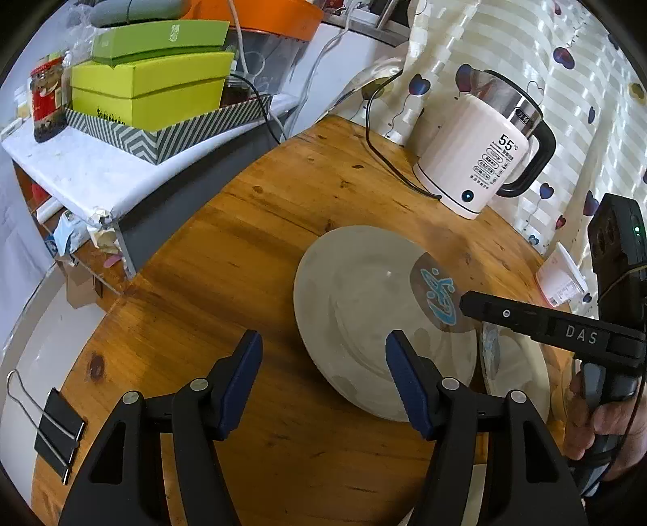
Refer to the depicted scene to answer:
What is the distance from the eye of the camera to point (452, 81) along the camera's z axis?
322mm

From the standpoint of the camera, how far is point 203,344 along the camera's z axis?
0.398 ft

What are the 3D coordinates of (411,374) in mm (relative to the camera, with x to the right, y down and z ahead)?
(31, 36, 78)

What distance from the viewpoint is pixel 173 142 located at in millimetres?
192

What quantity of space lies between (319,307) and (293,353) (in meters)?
0.031

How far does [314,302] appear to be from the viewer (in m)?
0.143

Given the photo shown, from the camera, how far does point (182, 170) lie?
0.231m

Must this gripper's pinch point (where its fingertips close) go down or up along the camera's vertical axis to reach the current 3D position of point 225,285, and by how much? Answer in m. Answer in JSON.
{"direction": "up", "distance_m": 0.026}

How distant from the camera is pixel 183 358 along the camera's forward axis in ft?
0.369

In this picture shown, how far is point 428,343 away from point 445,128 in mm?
332

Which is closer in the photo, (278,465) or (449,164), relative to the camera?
(278,465)

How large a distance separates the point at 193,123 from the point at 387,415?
0.298 m

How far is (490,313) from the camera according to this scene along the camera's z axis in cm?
14.2

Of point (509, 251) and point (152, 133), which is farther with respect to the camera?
point (509, 251)

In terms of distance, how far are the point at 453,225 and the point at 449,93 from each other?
0.945 feet

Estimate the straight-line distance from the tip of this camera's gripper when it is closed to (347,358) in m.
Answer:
0.020

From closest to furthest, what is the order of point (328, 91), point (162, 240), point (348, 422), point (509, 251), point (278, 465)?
point (278, 465)
point (348, 422)
point (162, 240)
point (509, 251)
point (328, 91)

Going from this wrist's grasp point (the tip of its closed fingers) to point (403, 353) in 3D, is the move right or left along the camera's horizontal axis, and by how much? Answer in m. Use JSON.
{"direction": "right", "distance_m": 0.032}

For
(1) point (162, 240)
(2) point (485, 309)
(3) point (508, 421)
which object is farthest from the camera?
(1) point (162, 240)

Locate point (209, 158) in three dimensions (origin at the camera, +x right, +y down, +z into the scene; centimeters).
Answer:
(-14.4, -14.4, 27.2)

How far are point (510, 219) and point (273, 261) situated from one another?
59.9cm

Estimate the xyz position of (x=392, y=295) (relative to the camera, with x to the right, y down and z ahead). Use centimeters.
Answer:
(5.2, 1.8, 17.9)

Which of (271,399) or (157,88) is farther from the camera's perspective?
(157,88)

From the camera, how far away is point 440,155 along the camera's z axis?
0.322 metres

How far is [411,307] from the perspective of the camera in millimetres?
179

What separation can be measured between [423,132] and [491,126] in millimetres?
206

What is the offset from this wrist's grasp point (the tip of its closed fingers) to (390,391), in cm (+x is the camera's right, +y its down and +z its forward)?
(3.9, 3.3, -0.6)
